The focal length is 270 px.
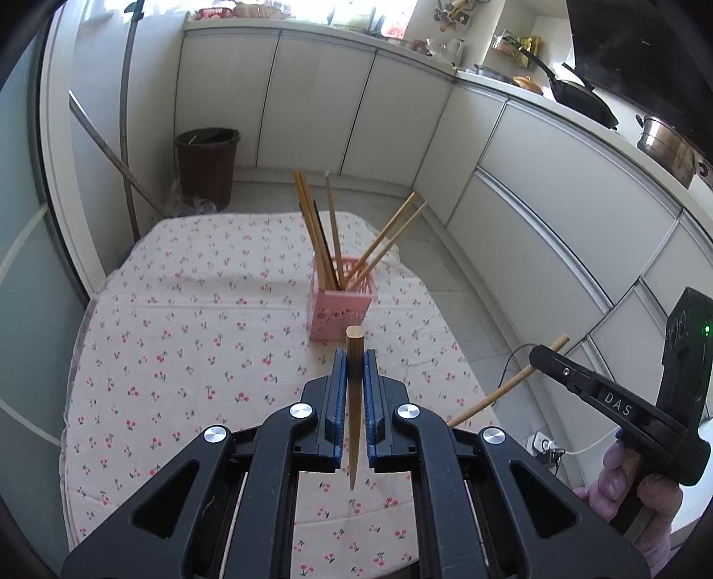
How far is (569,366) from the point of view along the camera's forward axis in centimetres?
14.8

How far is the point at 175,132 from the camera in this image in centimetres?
85.6

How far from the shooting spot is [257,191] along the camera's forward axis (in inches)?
45.20

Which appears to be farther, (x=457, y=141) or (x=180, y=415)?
(x=457, y=141)

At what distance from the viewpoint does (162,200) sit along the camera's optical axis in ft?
2.83

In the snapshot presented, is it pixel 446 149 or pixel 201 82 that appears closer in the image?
pixel 201 82

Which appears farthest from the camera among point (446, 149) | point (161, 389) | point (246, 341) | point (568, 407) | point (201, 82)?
point (446, 149)

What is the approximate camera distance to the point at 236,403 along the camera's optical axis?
293 mm

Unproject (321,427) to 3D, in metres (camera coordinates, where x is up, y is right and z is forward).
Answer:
(-0.040, -0.010, 0.073)

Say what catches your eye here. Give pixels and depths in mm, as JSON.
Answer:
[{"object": "pink perforated plastic basket", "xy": [341, 307], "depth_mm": 345}]

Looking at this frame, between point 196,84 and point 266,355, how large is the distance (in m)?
1.14

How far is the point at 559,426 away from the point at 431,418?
0.89m

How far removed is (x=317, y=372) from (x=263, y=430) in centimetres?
30.0

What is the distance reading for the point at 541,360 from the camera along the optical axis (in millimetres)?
174

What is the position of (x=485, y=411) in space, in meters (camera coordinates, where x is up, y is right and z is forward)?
(-0.191, 0.204, 0.371)

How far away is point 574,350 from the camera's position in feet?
1.91

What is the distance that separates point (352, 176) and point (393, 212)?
0.899ft

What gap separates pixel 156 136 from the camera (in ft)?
2.27
